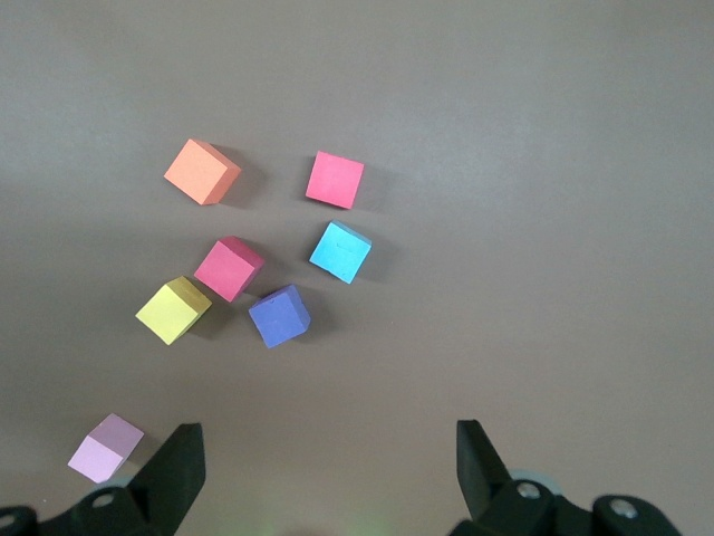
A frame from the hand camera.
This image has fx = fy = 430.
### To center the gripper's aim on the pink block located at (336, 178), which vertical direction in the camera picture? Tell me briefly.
Up.

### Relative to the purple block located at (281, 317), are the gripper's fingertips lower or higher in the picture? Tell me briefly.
The gripper's fingertips are lower in the picture.

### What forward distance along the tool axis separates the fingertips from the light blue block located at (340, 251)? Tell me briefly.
Around 15.8 inches to go.

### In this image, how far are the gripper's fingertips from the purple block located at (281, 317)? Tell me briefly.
That's about 16.4 inches.

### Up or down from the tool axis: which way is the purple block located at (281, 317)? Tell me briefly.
Shift down.

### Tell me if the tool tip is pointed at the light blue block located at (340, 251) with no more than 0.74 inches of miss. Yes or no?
no

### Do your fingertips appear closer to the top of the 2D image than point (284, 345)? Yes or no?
No.

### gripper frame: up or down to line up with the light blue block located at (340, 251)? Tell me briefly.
Move up.

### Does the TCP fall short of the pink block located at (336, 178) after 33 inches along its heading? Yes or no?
no

